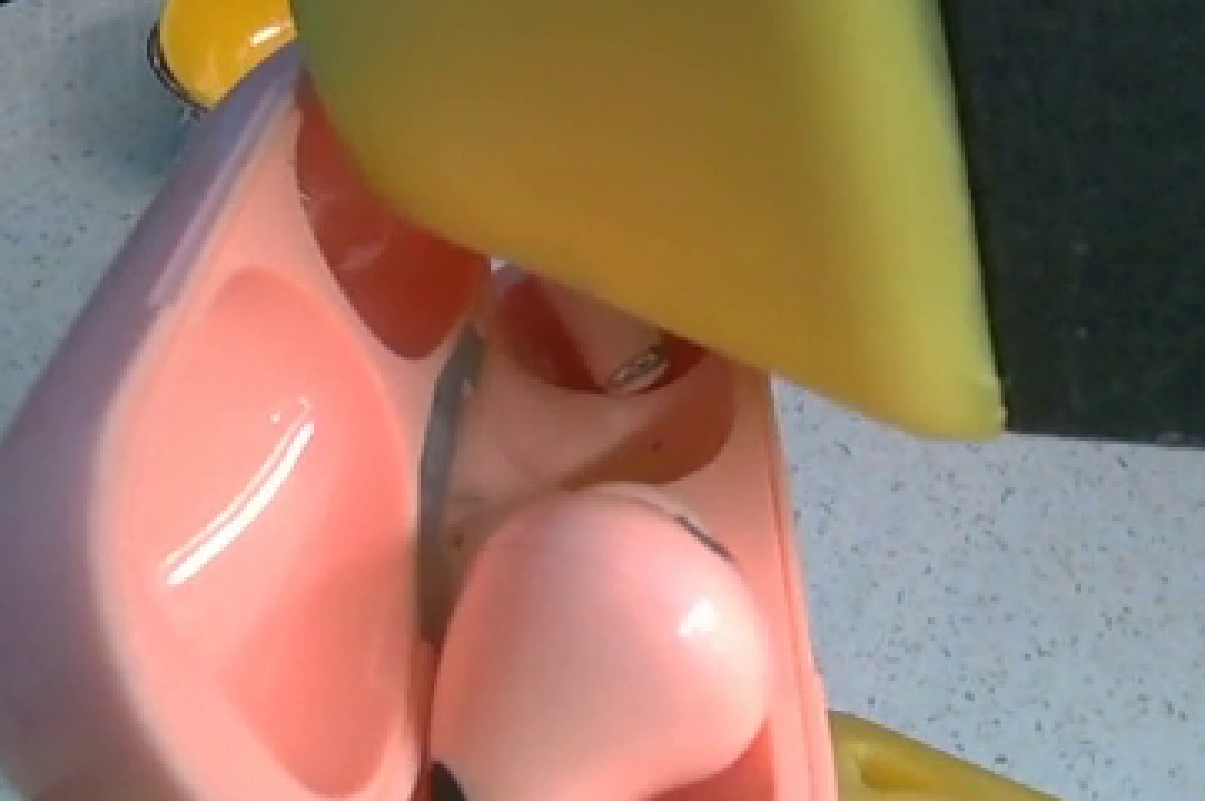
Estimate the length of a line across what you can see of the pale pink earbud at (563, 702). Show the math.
Physical size ~ 1.5 cm
Opposite edges: (435, 702), (766, 702)
Size in pixels = 766 - 435 = 331 px
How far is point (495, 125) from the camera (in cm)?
6.5
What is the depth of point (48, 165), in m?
0.548
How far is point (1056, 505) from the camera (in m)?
0.501
